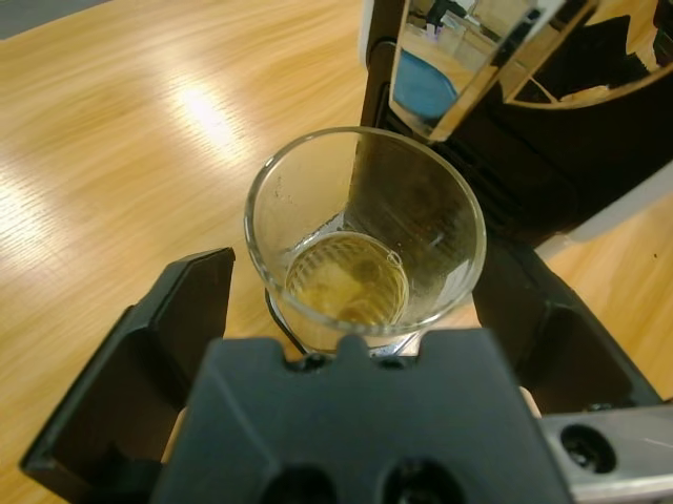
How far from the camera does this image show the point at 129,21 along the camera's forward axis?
0.903 feet

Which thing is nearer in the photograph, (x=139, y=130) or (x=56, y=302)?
(x=56, y=302)

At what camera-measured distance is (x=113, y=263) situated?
0.187 meters

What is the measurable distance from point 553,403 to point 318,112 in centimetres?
25.4

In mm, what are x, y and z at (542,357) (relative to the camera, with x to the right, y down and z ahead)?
(51, 22, 81)

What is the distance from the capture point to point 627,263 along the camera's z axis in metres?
0.236

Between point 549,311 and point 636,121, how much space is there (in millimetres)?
44

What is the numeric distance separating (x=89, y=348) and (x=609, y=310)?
32.7 cm

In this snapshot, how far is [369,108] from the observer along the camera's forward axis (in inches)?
4.84

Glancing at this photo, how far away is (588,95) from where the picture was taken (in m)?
0.062

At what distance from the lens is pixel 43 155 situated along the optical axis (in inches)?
8.26

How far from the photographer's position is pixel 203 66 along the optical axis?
0.262 metres

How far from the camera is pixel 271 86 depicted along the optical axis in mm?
263

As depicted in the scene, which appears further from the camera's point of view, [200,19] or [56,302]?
[200,19]

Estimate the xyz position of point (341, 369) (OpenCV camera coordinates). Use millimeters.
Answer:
(0, 16, 52)

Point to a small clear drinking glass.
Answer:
(363, 236)

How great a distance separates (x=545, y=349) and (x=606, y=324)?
0.610 ft

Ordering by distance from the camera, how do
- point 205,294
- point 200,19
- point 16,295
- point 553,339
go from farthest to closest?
1. point 200,19
2. point 16,295
3. point 205,294
4. point 553,339
